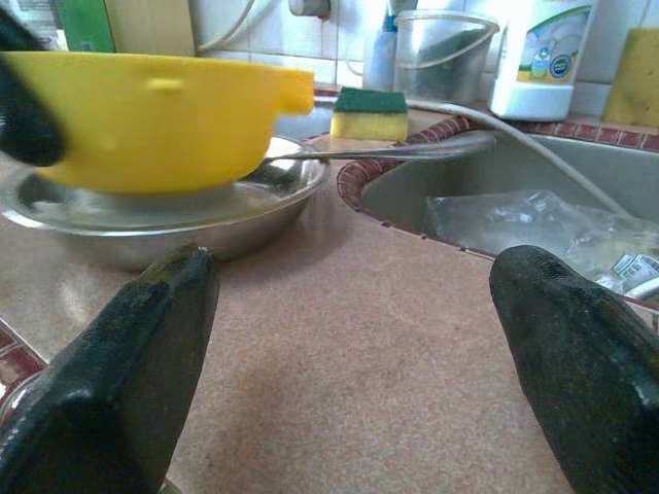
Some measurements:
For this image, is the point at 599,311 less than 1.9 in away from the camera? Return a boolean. false
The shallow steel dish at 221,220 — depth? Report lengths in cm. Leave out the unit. 15.5
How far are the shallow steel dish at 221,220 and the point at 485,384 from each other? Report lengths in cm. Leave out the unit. 10.6
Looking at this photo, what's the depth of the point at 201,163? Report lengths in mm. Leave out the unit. 154
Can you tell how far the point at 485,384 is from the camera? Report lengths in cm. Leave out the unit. 12.2
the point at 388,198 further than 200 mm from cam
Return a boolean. true
